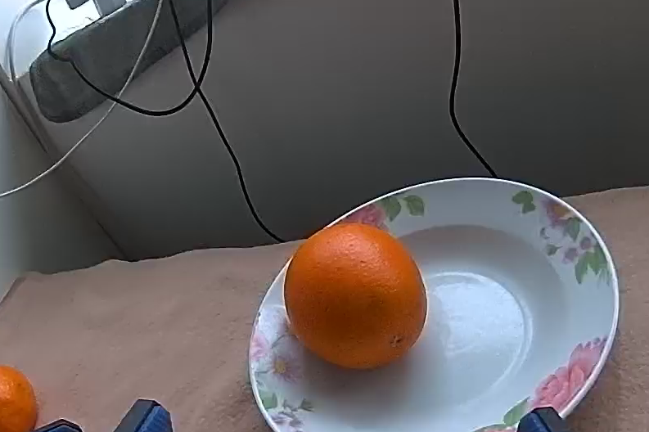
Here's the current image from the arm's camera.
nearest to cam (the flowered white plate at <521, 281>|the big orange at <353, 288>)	big orange
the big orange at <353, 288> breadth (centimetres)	6.2
